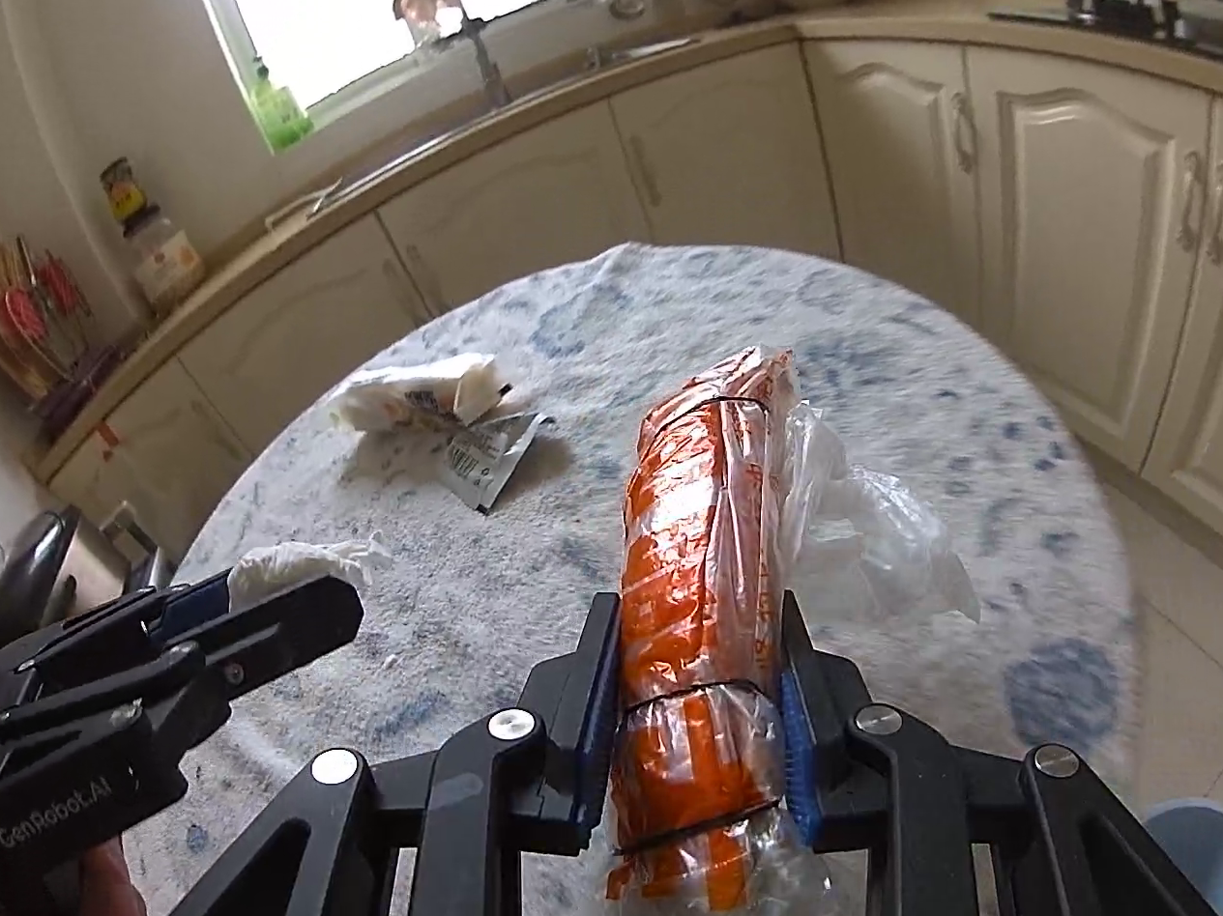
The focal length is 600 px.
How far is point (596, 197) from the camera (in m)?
0.967
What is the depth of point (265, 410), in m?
0.862
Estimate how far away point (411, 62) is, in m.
1.146
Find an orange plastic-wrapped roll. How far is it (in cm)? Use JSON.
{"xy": [698, 756], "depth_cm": 8.6}
